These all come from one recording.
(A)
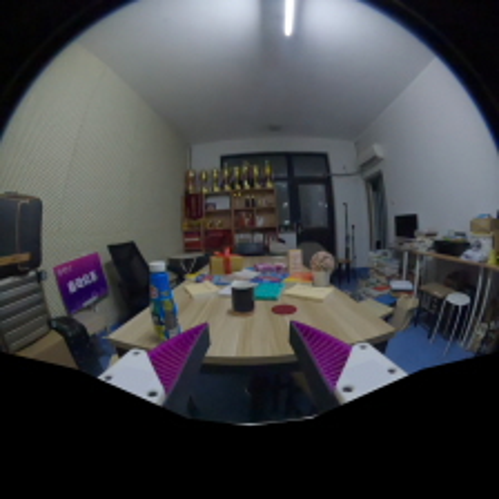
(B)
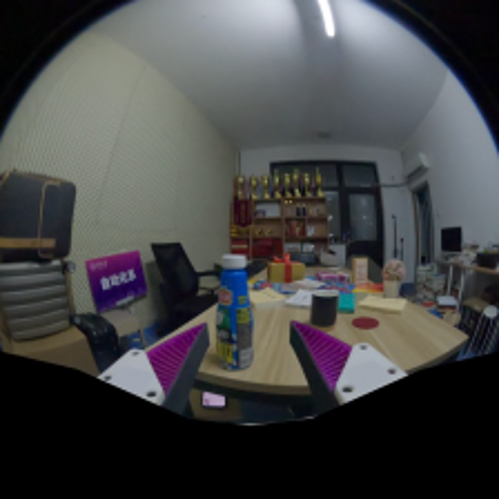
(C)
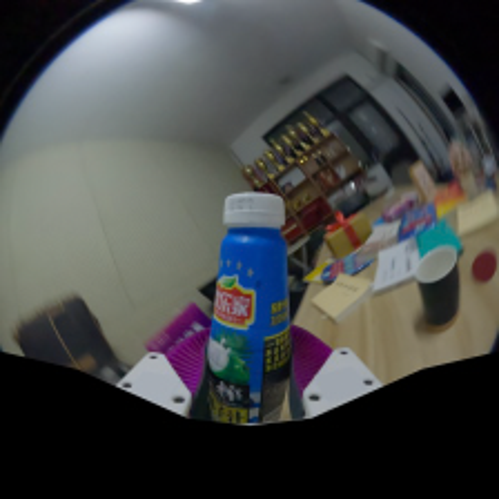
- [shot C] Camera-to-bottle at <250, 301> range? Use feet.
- 0.3 ft.
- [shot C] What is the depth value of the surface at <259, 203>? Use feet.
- It's 0.3 ft away.
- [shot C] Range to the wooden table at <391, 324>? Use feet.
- About 0.9 ft.
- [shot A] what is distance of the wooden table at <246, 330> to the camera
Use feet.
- About 1.7 ft.
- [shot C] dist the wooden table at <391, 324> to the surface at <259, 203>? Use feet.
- It's about 1.2 ft.
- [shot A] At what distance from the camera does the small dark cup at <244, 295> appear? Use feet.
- Somewhere near 2.0 ft.
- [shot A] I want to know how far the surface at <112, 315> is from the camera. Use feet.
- It's roughly 5.2 ft from the lens.
